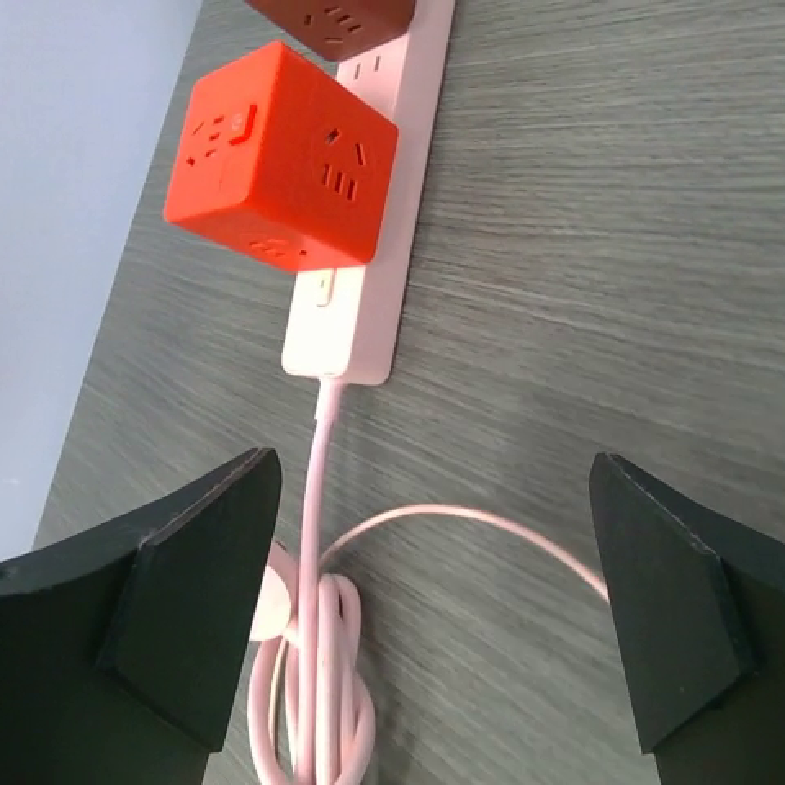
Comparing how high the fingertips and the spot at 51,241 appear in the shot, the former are lower.
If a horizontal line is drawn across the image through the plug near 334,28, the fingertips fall below it.
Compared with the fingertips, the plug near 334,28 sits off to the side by 44 mm to the left.
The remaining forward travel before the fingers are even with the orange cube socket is 117 mm.
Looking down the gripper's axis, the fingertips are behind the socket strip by 105 mm.
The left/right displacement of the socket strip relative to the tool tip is 37 mm to the left.
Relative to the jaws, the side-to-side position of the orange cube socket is 52 mm to the left.
